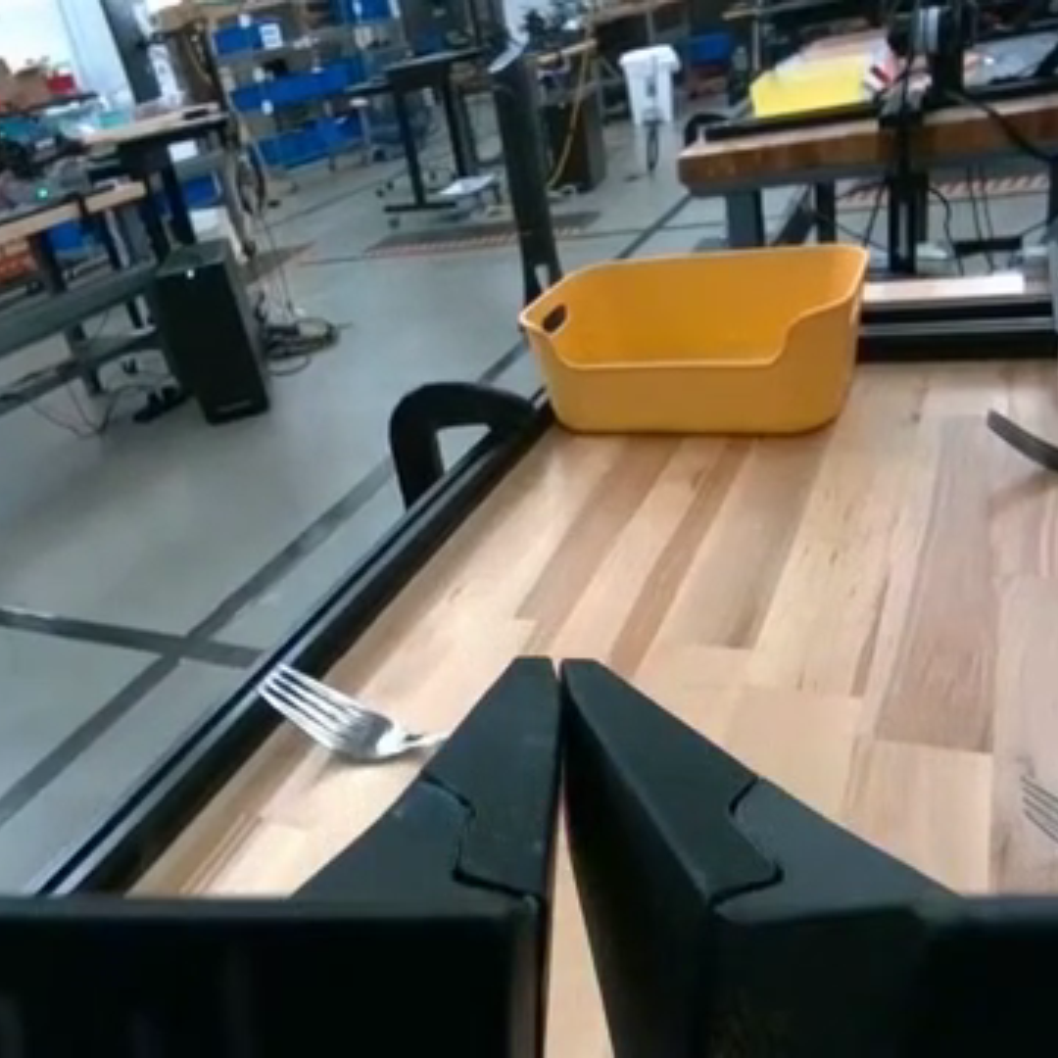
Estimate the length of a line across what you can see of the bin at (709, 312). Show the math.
Real size ≈ 19.4 cm
Opposite edges: (535, 355), (858, 336)
Size in the image = √((858 - 535)² + (355 - 336)²) = 324 px
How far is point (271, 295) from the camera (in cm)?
512.0
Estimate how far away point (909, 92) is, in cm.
148.4
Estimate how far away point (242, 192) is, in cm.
557.9
